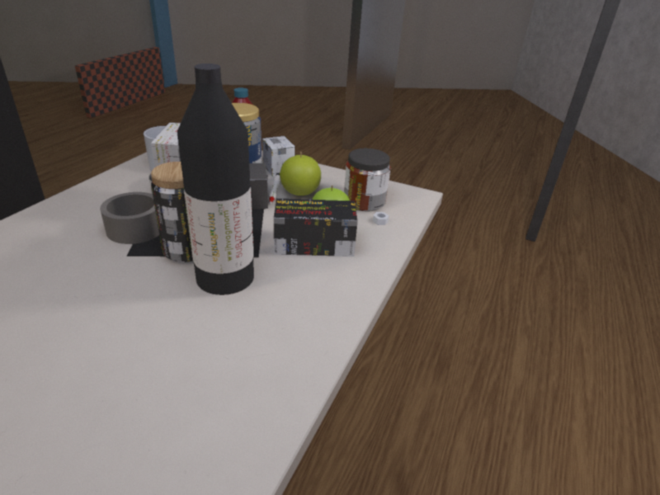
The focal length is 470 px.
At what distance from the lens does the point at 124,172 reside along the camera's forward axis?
39.74 inches

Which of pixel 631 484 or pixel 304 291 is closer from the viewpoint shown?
pixel 304 291

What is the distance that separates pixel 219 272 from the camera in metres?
0.67

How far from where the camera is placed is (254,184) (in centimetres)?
87.4

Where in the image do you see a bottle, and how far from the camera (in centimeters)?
(217, 186), 59.4 centimeters

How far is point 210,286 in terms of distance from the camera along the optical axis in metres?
0.68

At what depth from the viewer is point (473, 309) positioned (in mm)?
1692

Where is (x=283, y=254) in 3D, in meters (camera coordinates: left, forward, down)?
(0.077, 0.784, 0.012)

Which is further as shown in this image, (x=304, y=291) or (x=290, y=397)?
(x=304, y=291)

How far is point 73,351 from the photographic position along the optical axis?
23.06 inches

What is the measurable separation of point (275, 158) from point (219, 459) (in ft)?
2.20

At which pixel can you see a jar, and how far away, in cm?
(367, 178), 87.8 cm

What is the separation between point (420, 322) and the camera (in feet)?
5.31

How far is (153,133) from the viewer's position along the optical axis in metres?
1.02

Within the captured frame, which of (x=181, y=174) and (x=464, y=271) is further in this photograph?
(x=464, y=271)

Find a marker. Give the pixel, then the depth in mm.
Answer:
(275, 188), 957 mm

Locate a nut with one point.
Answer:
[380, 218]

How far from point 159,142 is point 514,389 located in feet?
3.93

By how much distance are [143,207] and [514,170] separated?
2.41 meters

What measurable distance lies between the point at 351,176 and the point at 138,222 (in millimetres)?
386

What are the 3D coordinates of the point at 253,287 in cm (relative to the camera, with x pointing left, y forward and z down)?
(11.5, 71.0, 6.0)
